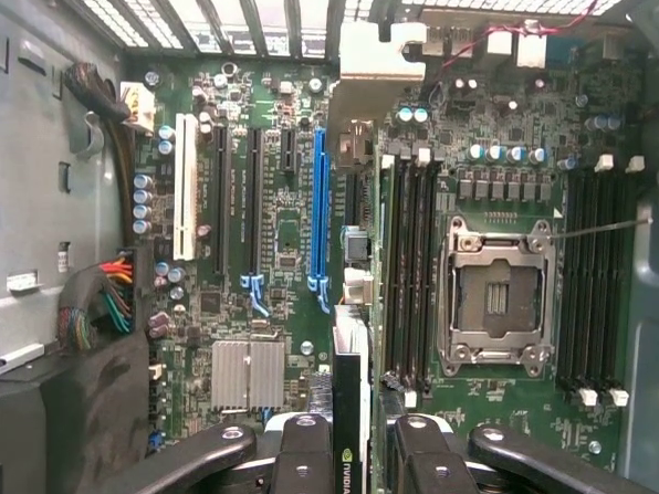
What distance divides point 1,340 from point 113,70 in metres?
0.163

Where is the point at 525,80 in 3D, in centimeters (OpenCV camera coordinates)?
(12.5, -10.6, 27.4)

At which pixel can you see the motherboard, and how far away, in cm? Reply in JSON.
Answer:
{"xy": [500, 127], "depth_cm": 27.6}

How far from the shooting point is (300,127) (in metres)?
0.271

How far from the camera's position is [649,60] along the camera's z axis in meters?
0.272

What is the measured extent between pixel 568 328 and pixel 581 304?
0.69 inches

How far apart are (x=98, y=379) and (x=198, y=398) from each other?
0.295 ft

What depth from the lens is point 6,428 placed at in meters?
0.148

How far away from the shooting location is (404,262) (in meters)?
0.273

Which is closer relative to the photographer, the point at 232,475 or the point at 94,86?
the point at 232,475

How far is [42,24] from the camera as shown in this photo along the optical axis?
0.189 meters

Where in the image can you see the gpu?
(353,364)

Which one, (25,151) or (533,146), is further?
(533,146)

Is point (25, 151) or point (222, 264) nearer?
point (25, 151)

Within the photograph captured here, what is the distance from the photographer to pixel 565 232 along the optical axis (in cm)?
28.0

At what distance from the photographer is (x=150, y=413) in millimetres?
272

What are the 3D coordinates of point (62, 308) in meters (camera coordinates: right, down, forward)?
(-0.125, 0.029, 0.203)

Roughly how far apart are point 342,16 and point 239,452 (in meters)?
0.196

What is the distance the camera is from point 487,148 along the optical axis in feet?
0.904
